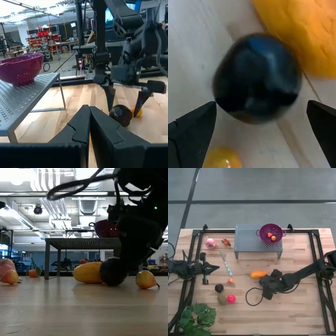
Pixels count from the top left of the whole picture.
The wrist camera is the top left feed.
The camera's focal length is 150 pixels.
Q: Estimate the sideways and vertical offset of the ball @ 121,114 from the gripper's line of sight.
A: Right by 9.9 centimetres; down by 13.5 centimetres.
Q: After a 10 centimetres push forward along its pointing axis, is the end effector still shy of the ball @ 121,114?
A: Yes.
